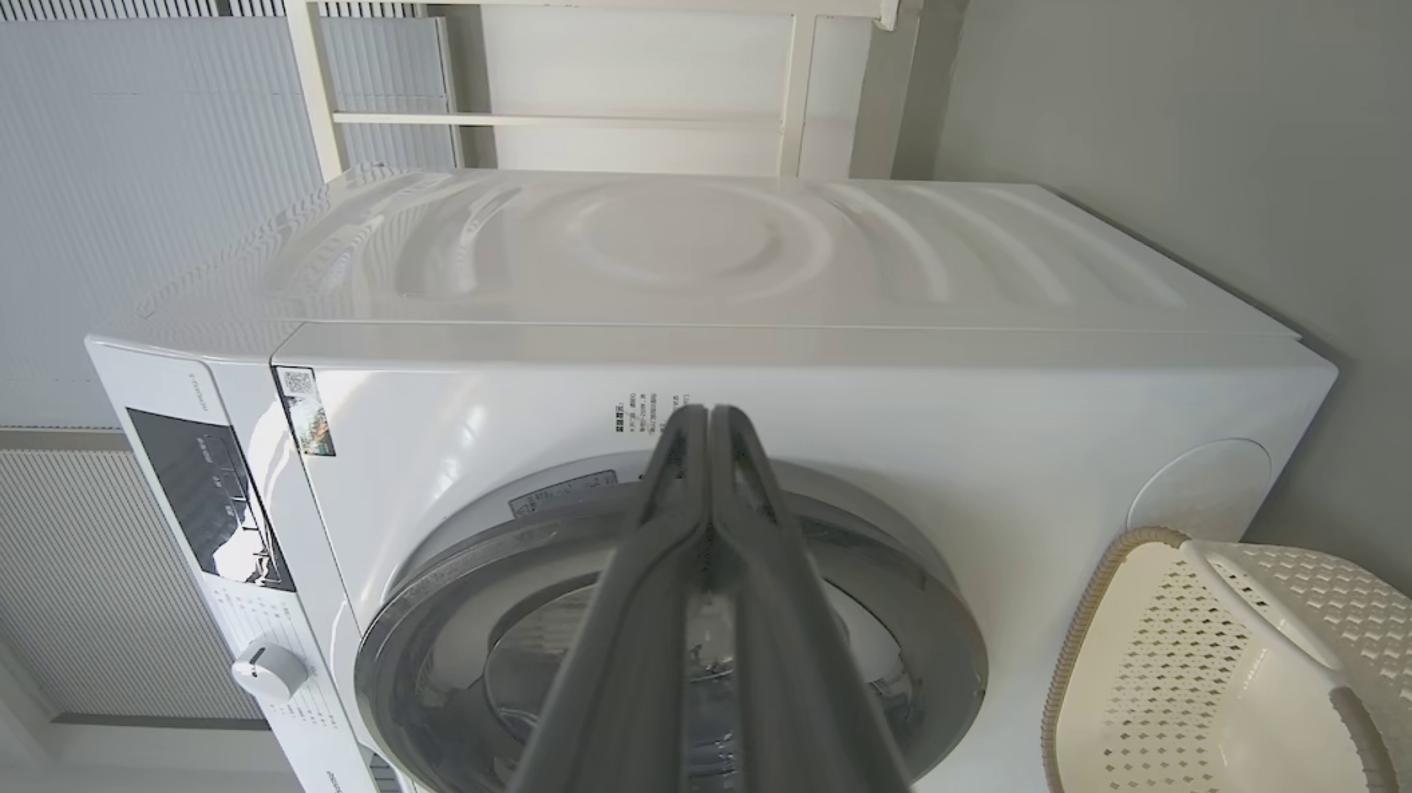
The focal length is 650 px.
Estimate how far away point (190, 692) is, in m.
1.618
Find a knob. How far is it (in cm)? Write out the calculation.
Pixel: (268, 669)
Endpoints: (245, 649), (295, 692)
Apparent size = sqrt((295 - 245)^2 + (692 - 649)^2) = 66 px
Actual size: about 4.7 cm
Depth = focal length * actual size / apparent size = 650 * 4.7 / 66 = 46.3 cm
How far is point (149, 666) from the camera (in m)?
1.572
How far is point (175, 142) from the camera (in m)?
0.997
